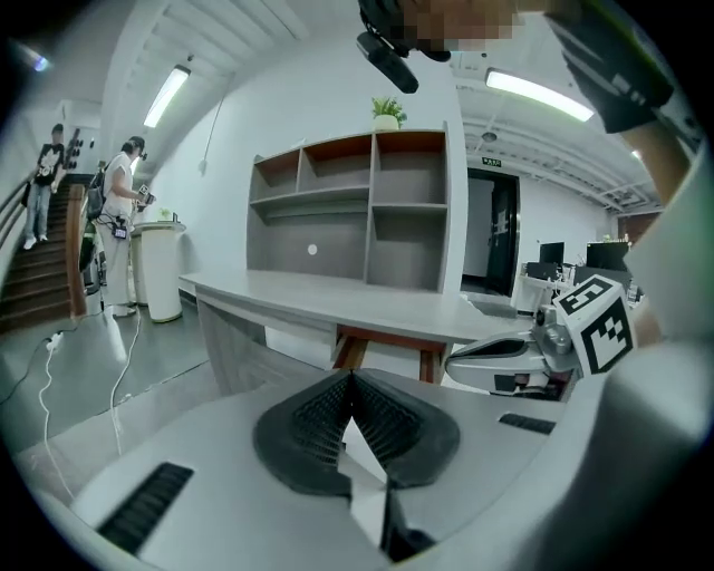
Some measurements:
Where in the image do you see a dark doorway, and how far from the camera (in mm)? <491, 240>, 3384 mm
